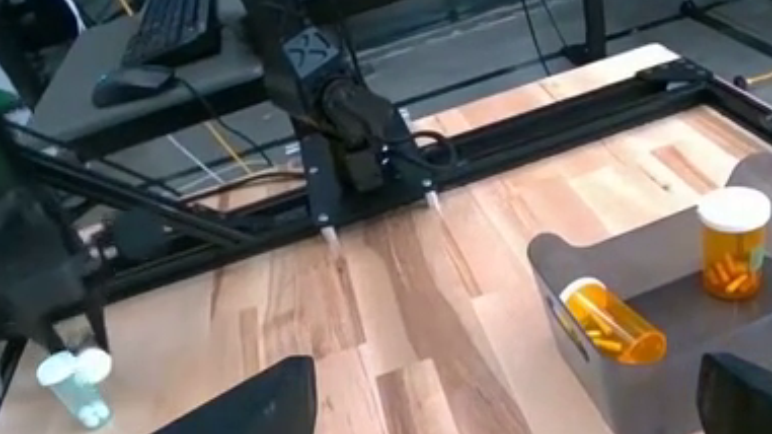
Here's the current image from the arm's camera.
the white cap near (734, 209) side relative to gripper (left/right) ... right
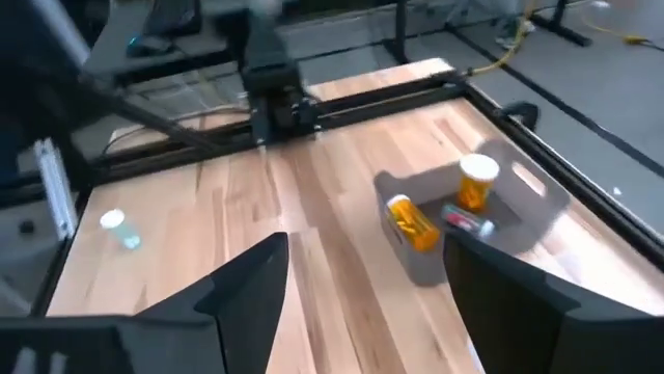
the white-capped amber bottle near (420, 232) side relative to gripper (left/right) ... right
